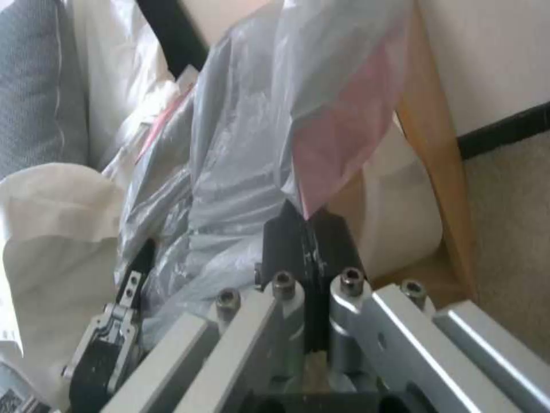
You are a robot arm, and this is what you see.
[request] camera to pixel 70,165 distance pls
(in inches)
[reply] 16.1
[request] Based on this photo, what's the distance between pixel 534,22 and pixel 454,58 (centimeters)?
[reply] 12.8
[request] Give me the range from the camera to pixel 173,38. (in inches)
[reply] 28.4
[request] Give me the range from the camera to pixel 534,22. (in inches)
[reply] 20.4
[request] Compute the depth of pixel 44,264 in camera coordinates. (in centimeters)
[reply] 34.3
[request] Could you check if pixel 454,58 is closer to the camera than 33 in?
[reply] Yes
